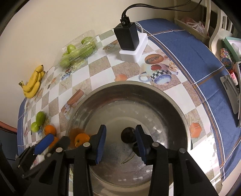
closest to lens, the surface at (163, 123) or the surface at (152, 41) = the surface at (163, 123)
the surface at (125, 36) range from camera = 155 millimeters
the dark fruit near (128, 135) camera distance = 141 millimeters
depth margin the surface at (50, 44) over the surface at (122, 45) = 95 millimeters
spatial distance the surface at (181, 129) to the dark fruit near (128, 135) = 86 millimeters
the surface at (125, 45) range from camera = 185 millimeters
